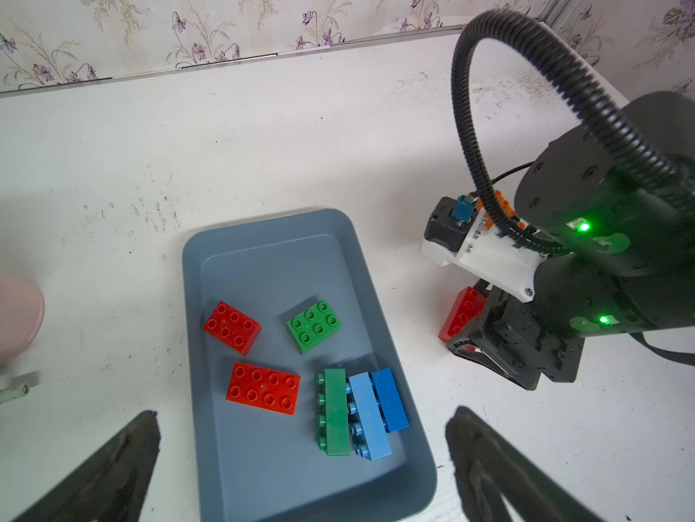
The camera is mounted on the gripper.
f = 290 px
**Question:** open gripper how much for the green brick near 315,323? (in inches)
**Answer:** Side to side, the width of the green brick near 315,323 is about 1.2 in.

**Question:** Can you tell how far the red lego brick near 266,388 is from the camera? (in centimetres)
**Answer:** Seen from the camera, the red lego brick near 266,388 lies at a depth of 26.7 cm.

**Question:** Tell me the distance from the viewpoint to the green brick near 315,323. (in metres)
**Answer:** Along the camera's viewing axis, the green brick near 315,323 is 0.294 m out.

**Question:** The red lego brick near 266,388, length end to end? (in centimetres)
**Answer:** The physical length of the red lego brick near 266,388 comes to roughly 6.2 cm.

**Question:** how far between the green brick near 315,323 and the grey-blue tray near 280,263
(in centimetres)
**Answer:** The Euclidean distance from the green brick near 315,323 to the grey-blue tray near 280,263 measures 8.4 cm.

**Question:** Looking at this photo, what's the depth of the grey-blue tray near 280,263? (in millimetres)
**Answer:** The camera sees the grey-blue tray near 280,263 at a depth of 345 mm.

